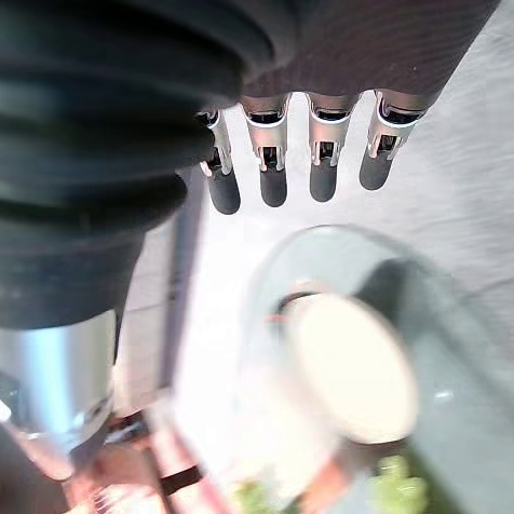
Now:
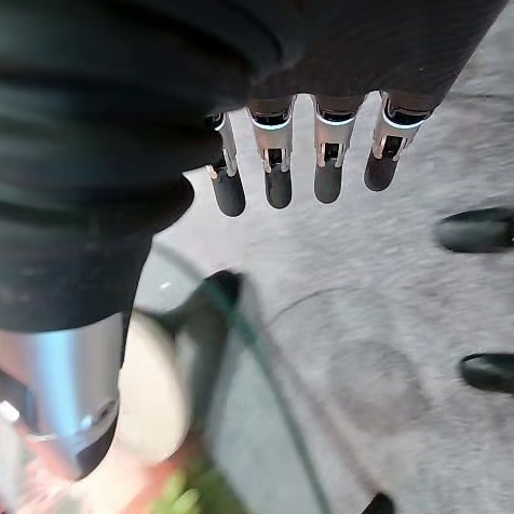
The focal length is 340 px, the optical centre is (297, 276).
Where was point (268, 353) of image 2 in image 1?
[450, 351]
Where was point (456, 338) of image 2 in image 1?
out of view
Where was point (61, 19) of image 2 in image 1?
on the gripper
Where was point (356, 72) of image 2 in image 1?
on the gripper
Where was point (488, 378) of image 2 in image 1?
out of view
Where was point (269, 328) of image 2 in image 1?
[450, 324]
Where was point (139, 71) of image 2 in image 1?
on the gripper
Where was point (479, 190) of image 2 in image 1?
out of view
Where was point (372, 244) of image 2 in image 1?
out of view
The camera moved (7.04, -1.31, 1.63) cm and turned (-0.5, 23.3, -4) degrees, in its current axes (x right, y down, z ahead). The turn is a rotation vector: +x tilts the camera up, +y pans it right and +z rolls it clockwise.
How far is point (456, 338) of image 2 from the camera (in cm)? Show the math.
In image 1: out of view, so can't triangulate
Estimated depth ≈ 63.5 cm
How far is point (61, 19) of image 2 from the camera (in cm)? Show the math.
In image 1: it moves with the camera, so can't triangulate
Estimated depth ≈ 3.6 cm
